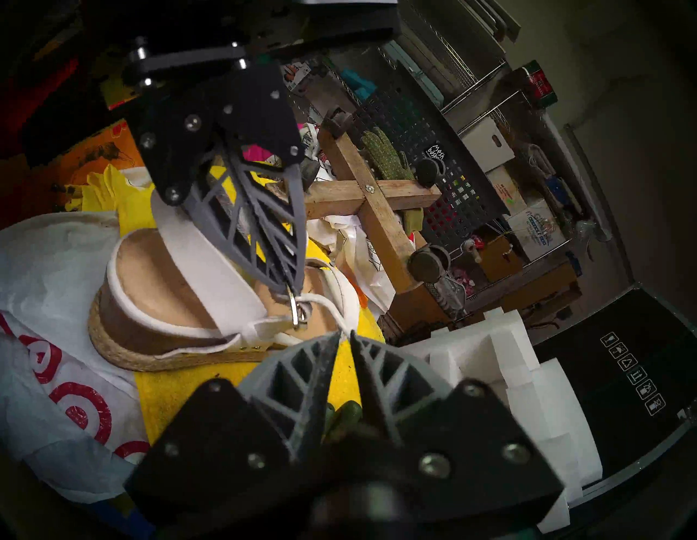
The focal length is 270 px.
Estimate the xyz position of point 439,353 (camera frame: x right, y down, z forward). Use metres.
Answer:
(0.401, 0.381, 1.089)

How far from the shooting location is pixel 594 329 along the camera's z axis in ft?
3.386

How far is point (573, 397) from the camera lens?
30.38 inches

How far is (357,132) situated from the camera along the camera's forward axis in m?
0.711

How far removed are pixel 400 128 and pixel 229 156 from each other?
698 mm

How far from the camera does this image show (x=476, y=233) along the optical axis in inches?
83.89

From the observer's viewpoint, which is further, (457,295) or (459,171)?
(457,295)

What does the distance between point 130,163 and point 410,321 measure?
6.201ft

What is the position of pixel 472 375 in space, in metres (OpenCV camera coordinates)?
(0.551, 0.484, 1.076)

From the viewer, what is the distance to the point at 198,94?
2.78 inches

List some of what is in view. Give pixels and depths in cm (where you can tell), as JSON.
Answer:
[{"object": "metal buckle", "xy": [298, 312], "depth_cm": 12.8}, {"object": "thin white ankle strap", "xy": [321, 301]}]

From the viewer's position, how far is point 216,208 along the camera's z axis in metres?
0.097

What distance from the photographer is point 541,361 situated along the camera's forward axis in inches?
43.65

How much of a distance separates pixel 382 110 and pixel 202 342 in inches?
28.71

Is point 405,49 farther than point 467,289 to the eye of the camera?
No

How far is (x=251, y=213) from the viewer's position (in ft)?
0.331

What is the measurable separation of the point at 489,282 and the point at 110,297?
2488 mm

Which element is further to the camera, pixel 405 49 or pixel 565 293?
pixel 565 293
